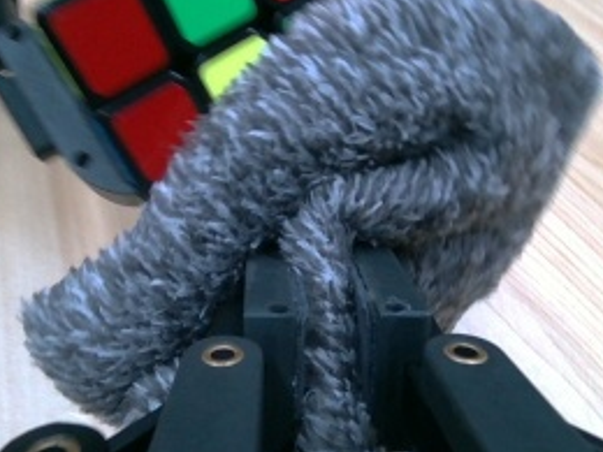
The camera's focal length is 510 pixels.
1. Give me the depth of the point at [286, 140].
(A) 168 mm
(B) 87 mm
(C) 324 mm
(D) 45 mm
(B)
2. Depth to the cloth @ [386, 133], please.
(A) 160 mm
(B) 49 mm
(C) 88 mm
(C)
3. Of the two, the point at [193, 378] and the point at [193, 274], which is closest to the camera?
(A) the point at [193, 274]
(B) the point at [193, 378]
(B)
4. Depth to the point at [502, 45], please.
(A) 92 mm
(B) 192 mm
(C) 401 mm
(A)
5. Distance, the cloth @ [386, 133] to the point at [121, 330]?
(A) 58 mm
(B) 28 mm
(A)
